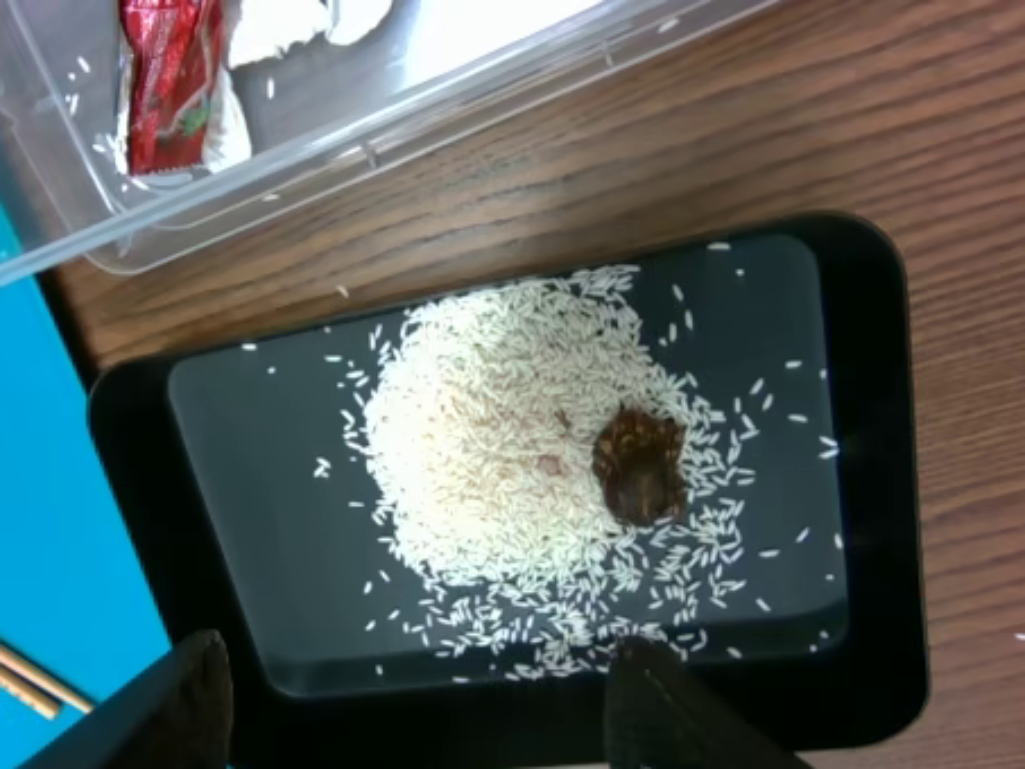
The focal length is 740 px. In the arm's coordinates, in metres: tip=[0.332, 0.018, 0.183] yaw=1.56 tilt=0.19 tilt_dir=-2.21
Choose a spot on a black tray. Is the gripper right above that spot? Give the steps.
Black tray: pixel (256, 546)
Where the gripper would land: (494, 342)
Offset right in the picture ≈ -0.099 m
Offset up in the picture ≈ -0.094 m
Picture right, in the arm's axes = (cos(yaw), sin(yaw)) = (cos(1.56), sin(1.56)) = (0.011, 1.000)
Picture up, in the arm's axes = (-sin(yaw), cos(yaw)) = (-1.000, 0.011)
Move = offset right · picture right + offset up · picture up = -0.099 · (0.011, 1.000) + (-0.094) · (-1.000, 0.011) = (0.093, -0.100) m
New position = tip + move = (0.332, 0.018) + (0.093, -0.100) = (0.425, -0.082) m
Distance to move = √(0.093² + (-0.100)²) = 0.137 m
Lined up (within 0.02 m)? 0.137 ≥ 0.02, so no
